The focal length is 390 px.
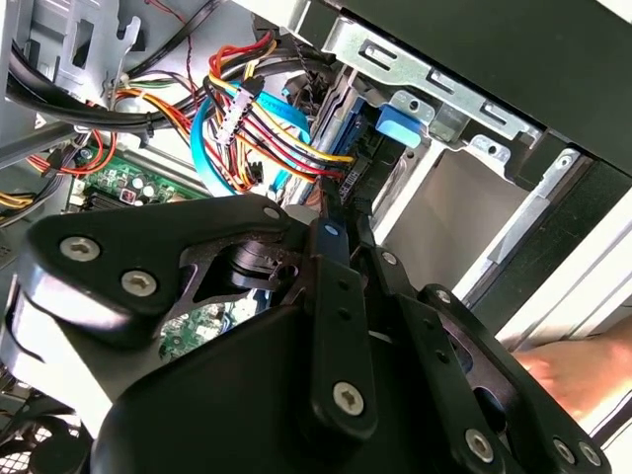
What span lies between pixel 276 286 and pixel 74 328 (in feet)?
0.191

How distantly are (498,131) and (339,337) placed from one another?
0.348 feet

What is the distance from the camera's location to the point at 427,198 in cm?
29.3

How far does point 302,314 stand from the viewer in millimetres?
88

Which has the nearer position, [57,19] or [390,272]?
[390,272]

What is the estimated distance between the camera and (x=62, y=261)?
6.5 cm

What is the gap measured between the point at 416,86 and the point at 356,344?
0.095 m

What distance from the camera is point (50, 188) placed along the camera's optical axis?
0.304 metres

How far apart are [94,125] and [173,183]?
0.294ft

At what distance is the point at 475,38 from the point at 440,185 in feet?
0.539

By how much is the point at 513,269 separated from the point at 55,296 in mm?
156

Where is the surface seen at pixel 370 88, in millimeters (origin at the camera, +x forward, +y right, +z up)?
(162, 23, 61)

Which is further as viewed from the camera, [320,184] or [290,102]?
[290,102]

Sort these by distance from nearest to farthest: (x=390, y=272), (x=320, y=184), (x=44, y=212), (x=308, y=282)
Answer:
1. (x=308, y=282)
2. (x=390, y=272)
3. (x=320, y=184)
4. (x=44, y=212)

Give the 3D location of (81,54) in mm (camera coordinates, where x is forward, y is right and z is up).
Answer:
(231, -139, 108)

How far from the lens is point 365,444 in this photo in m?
0.065

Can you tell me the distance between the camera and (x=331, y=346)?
73 mm

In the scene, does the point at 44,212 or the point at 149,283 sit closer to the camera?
the point at 149,283

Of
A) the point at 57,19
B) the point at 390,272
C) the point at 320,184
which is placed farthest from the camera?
the point at 57,19

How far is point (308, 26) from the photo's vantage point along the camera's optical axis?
125 millimetres

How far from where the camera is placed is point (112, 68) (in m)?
0.233

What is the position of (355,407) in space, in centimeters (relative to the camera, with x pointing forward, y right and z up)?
(6.3, 0.7, -2.8)

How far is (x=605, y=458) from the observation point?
0.270ft
